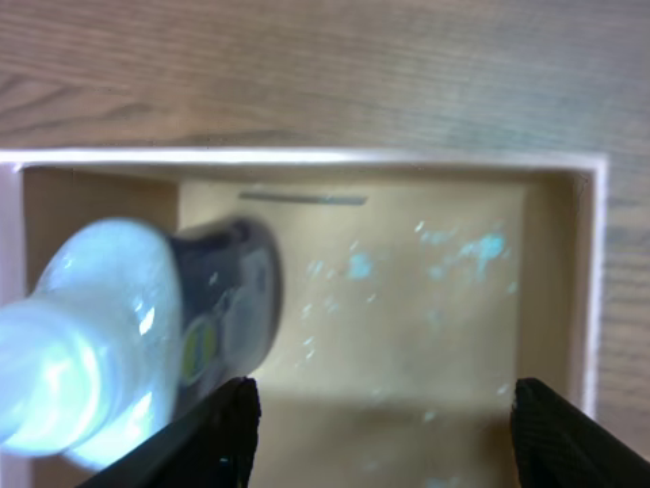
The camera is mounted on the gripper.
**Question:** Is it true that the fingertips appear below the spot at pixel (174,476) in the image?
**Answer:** No.

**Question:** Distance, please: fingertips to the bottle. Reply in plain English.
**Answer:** Close to 68 millimeters.

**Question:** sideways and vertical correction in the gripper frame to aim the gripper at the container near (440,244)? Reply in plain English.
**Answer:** It's 31 millimeters to the right and 22 millimeters down in the gripper's frame.

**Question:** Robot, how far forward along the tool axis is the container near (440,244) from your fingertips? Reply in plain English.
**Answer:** Approximately 128 millimeters.

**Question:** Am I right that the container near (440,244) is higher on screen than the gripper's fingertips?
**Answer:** Yes.

